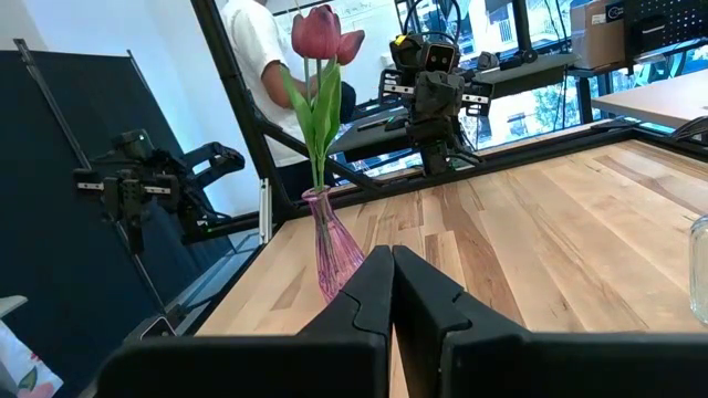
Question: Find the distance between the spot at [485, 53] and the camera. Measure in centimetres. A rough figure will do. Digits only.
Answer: 131

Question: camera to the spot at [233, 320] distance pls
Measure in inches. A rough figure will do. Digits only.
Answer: 19

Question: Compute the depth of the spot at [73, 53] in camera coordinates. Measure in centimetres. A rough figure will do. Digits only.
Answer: 214

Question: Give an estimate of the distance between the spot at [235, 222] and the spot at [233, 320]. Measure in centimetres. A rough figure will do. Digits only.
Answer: 43

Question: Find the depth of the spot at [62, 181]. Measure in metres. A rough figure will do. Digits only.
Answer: 1.89

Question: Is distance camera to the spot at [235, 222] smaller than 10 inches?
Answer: No.

